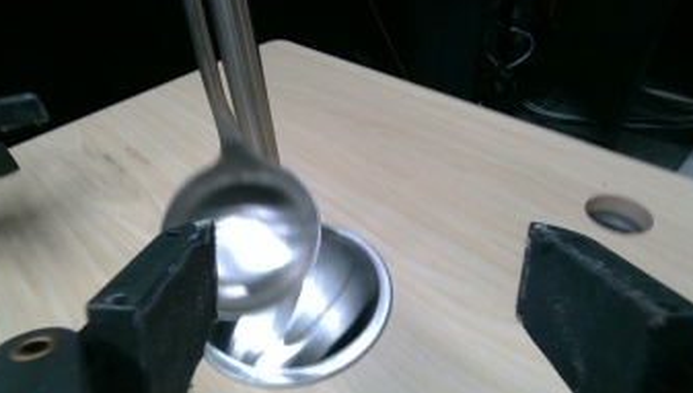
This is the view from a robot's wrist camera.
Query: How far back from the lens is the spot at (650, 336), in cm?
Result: approx. 6 centimetres
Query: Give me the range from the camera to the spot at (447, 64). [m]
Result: approx. 1.50 metres
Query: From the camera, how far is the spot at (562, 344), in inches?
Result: approx. 3 inches
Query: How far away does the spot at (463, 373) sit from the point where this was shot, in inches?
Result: approx. 11 inches
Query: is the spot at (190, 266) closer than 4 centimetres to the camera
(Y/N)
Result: N
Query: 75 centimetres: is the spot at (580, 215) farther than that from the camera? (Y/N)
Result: N
